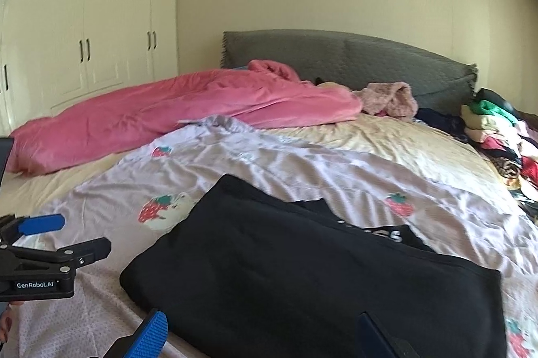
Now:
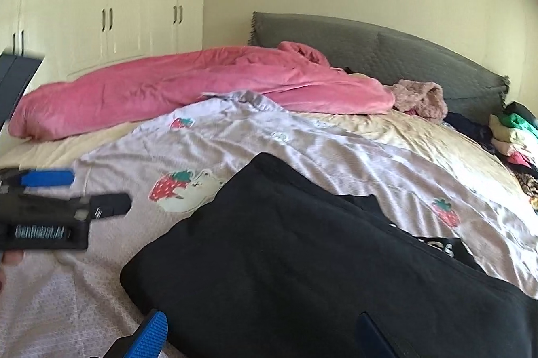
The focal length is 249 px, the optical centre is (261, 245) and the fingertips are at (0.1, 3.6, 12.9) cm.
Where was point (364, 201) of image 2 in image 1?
[314, 205]
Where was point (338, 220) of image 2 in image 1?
[287, 222]
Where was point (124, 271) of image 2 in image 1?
[122, 276]
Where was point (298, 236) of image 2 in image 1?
[261, 240]
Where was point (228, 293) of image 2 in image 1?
[213, 291]
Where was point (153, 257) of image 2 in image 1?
[144, 265]
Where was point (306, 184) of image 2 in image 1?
[264, 197]
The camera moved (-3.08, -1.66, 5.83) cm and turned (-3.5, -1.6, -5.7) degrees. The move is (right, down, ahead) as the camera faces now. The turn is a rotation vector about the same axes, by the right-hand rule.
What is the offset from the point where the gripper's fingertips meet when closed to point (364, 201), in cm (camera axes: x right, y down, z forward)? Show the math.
Match in image 1: (314, 205)
Lens distortion: too large to triangulate
Depth ≈ 26.7 cm
Right of the camera ≈ 11.8 cm
Down from the camera ≈ -5.1 cm
From the fingertips = (right, down, depth) − fingertips = (11.8, -5.1, 26.7) − (0.1, 3.6, 12.9) = (11.7, -8.7, 13.8) cm
Between the fingers? no
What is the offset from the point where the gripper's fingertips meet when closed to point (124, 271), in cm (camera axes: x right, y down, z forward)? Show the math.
Match in image 1: (122, 276)
Lens distortion: large, but it mostly cancels out here
Without the rotation = (122, 276) rotated by (3.5, 1.6, 5.7) degrees = (130, 247)
Shift in y = 247 − 271 = -24 px
Pixels from centre = 247 − 245 = 2 px
Depth = (focal length × move down − pixels from centre × move ahead) ÷ shift = (249 × (-1.66) − 2 × 5.83) ÷ (-24) = (-413.34 − 11.66) ÷ (-24) = -425 ÷ (-24) = 17.7 cm
Right of the camera ≈ -11.0 cm
Down from the camera ≈ 2.1 cm
From the fingertips = (right, down, depth) − fingertips = (-11.0, 2.1, 17.7) − (0.1, 3.6, 12.9) = (-11.1, -1.5, 4.8) cm
Between the fingers? no
